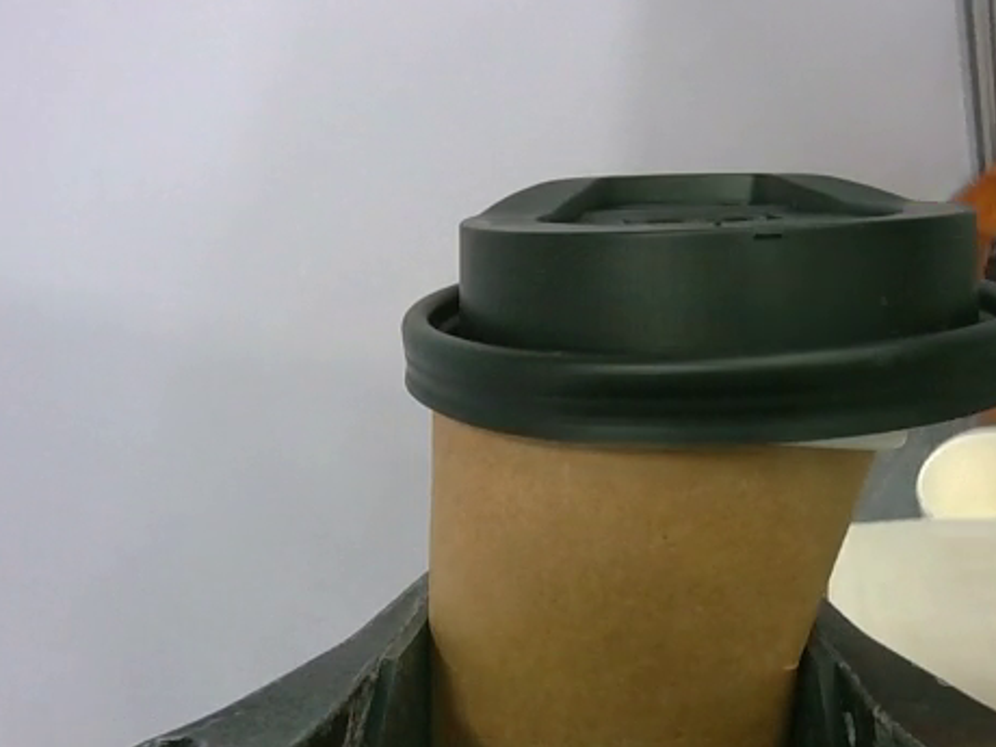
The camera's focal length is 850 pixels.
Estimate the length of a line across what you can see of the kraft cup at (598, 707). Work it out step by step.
Physical size ≈ 4.5 cm
Endpoints: (434, 694), (786, 723)
Size in pixels = sqrt((786 - 434)^2 + (723 - 694)^2) = 353 px
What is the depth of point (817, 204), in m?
0.113
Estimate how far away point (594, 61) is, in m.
0.633
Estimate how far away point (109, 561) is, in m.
0.563
